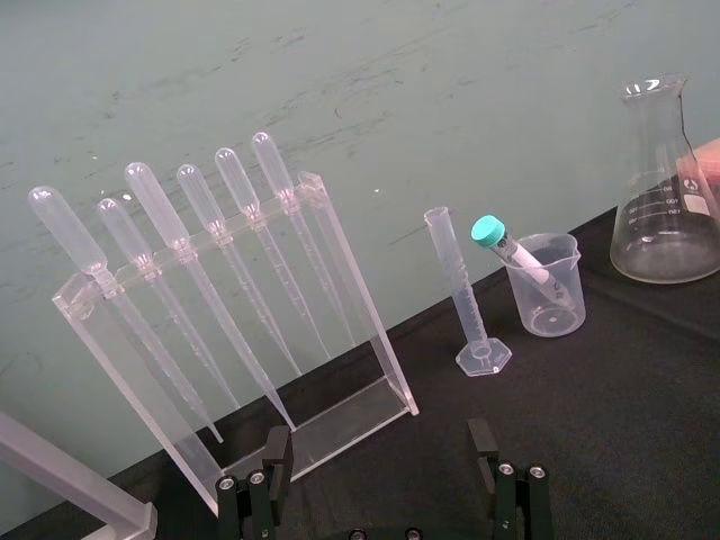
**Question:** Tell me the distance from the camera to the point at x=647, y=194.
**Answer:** 31.8cm

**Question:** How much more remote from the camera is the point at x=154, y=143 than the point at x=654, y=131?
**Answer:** 22.6cm

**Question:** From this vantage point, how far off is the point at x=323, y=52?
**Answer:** 55.4cm

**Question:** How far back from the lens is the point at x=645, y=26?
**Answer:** 67.8cm

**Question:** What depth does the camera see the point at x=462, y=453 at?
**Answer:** 27.3cm

